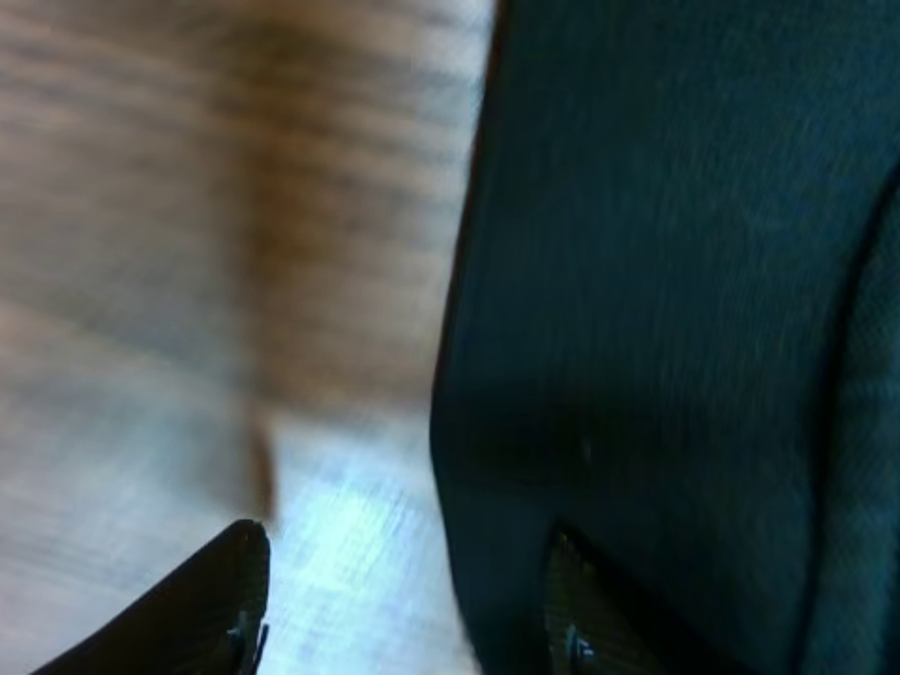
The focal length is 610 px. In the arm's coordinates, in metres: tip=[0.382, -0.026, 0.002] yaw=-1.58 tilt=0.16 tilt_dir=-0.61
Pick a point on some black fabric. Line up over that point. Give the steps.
Black fabric: at (692, 282)
Where the gripper would land: (402, 514)
Offset right in the picture: about 0.046 m
Offset up in the picture: about 0.040 m
Picture right, in the arm's axes = (cos(yaw), sin(yaw)) = (cos(-1.58), sin(-1.58)) = (-0.009, -1.000)
Picture up, in the arm's axes = (-sin(yaw), cos(yaw)) = (1.000, -0.009)
Move = offset right * picture right + offset up * picture up = 0.046 * (-0.009, -1.000) + 0.040 * (1.000, -0.009) = (0.040, -0.046) m
New position = tip + move = (0.382, -0.026) + (0.040, -0.046) = (0.422, -0.072) m
Distance to move = sqrt(0.040^2 + (-0.046)^2) = 0.061 m
Lined up before moving (within 0.02 m)? 0.061 >= 0.02, so no
